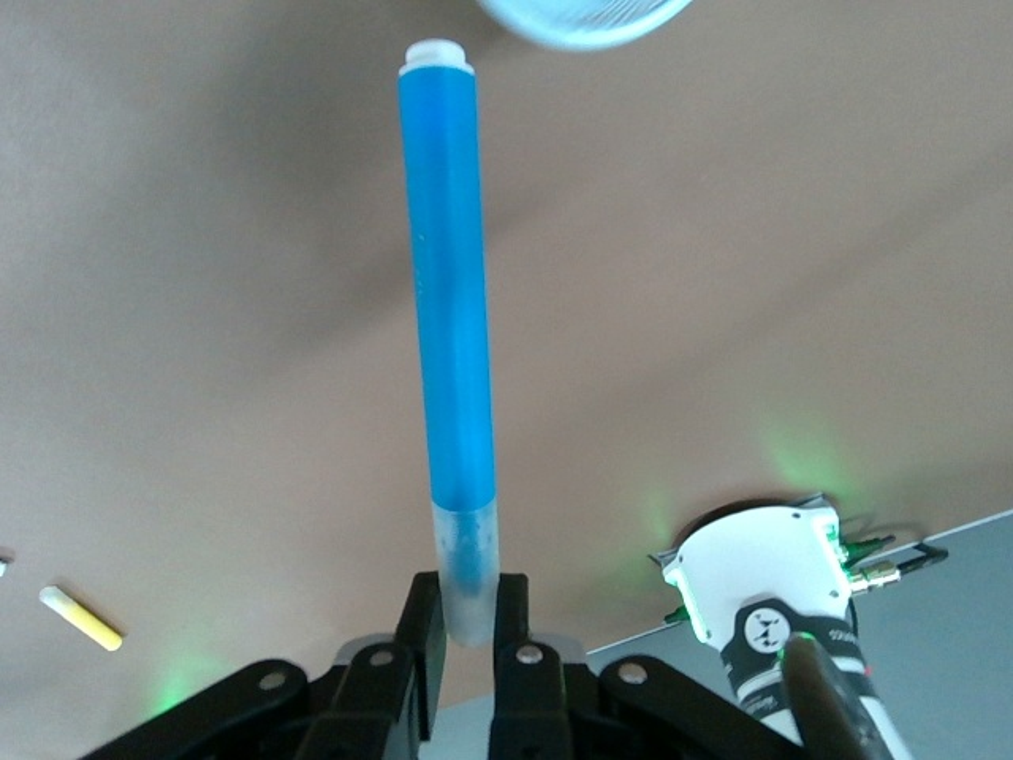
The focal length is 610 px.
Physically, the bright blue marker is about 5in in length.
From the viewpoint of this photo, the bright blue marker is 5in away.
